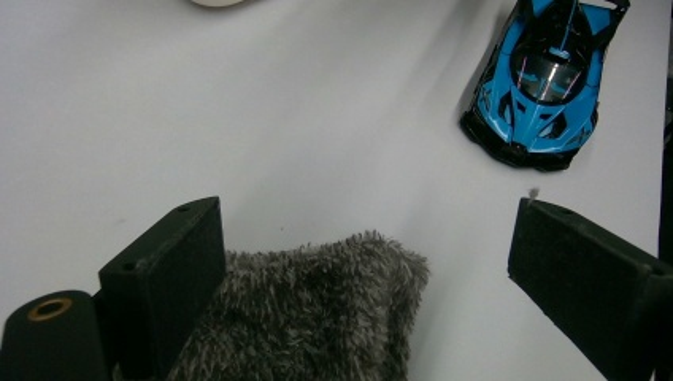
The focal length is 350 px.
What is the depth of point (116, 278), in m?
0.06
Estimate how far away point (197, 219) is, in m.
0.08
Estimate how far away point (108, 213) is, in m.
0.18
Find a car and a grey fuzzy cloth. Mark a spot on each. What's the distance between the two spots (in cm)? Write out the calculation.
Car: at (529, 118), depth ≈ 19.3 cm
Grey fuzzy cloth: at (307, 319), depth ≈ 12.5 cm
Gap across the image ≈ 14.8 cm
Depth gap = 19.3 - 12.5 = 6.8 cm
Straight-line distance = sqrt(gap across the image^2 + depth gap^2) = sqrt(14.8^2 + 6.8^2) = 16.3 cm
